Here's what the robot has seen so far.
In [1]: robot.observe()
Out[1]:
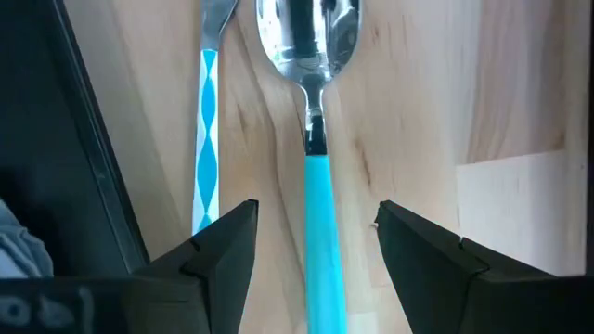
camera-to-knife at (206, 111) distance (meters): 0.128
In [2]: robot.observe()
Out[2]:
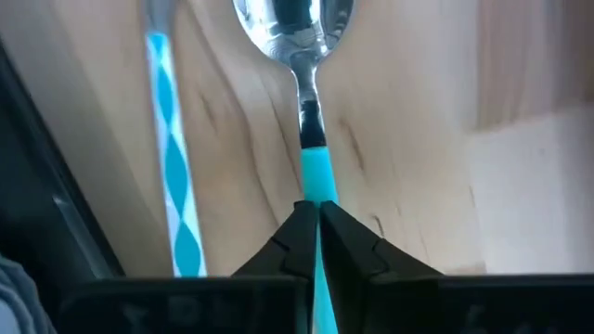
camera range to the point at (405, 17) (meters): 0.102
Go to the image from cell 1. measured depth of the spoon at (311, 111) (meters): 0.130
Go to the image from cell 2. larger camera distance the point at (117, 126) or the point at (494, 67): point at (117, 126)
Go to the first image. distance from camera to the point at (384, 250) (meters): 0.099
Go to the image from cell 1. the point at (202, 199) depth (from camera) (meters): 0.136
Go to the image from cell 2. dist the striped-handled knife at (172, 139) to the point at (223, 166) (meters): 0.022
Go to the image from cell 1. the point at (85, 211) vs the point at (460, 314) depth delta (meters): 0.090
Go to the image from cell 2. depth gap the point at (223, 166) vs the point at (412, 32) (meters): 0.021
